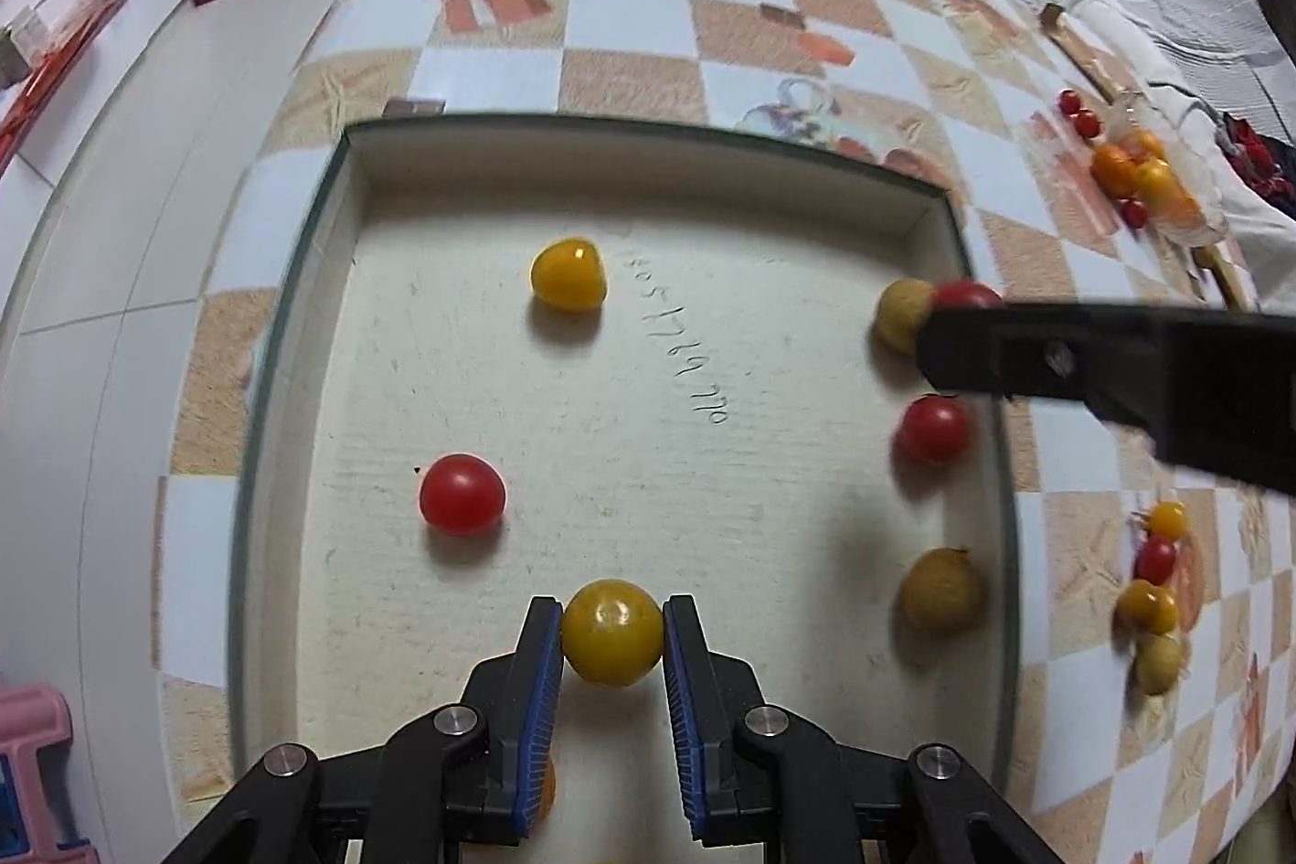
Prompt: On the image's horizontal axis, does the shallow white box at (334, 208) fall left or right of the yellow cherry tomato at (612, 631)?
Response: left

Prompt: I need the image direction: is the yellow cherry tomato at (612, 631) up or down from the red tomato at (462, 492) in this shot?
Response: down

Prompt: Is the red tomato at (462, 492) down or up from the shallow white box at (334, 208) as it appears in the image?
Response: down

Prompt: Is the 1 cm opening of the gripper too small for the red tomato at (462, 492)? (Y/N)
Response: Y

